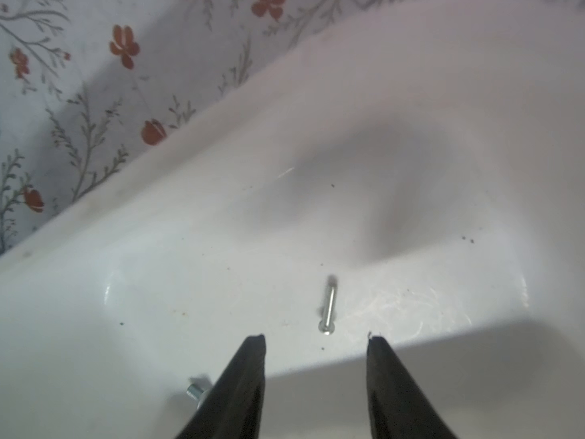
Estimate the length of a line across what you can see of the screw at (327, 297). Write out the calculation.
Real size ~ 2.8 cm
Edges: (326, 334), (329, 276)
Size in pixels = sqrt((329 - 326)**2 + (334 - 276)**2) = 58 px
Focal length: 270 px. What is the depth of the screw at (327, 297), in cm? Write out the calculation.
Depth = focal length * real size / size in pixels = 270 * 2.8 / 58 = 13.0 cm
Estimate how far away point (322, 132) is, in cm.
11.0
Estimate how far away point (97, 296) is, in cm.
15.9
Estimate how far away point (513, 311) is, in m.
0.109
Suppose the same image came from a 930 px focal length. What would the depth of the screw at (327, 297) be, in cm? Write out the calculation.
Depth = focal length * real size / size in pixels = 930 * 2.8 / 58 = 44.9 cm
